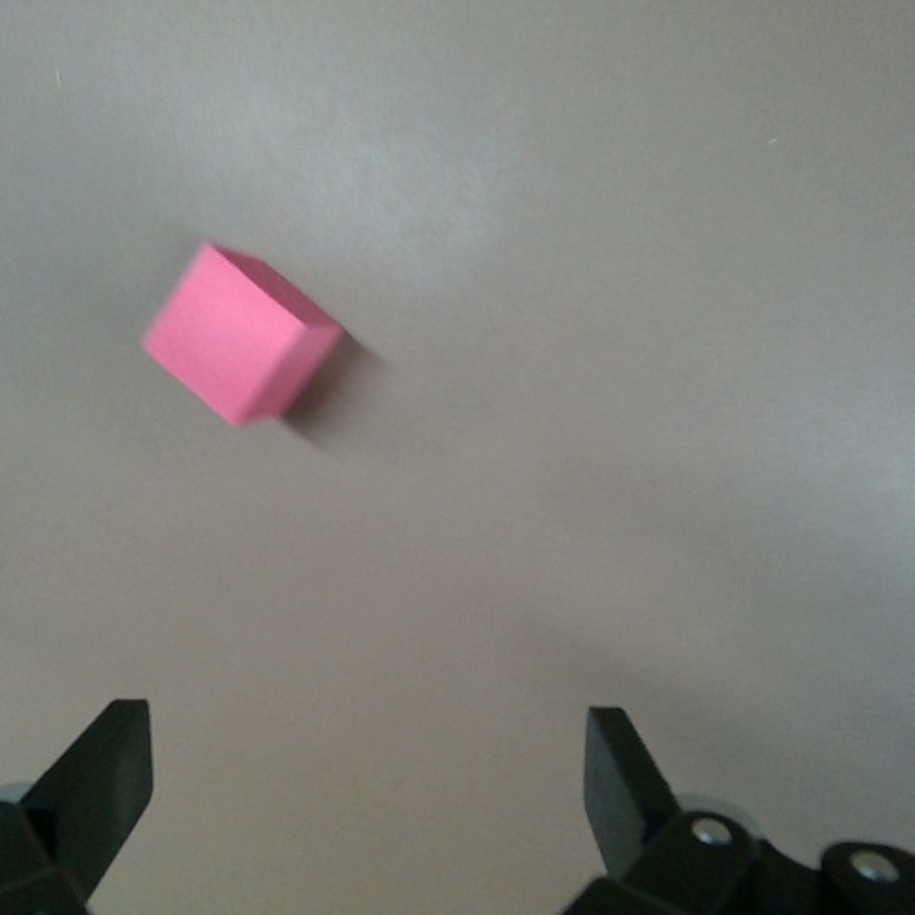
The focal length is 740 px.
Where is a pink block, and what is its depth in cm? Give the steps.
Location: (239, 334)
Endpoints: (175, 289), (303, 385)
Apparent size = √((303 - 175)² + (385 - 289)²) = 160 px
Physical size ≈ 7.7 cm
Distance = focal length · physical size / apparent size = 740 · 7.7 / 160 = 35.6 cm
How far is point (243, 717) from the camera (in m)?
0.44
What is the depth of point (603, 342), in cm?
36.0
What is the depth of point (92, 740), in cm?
13.1
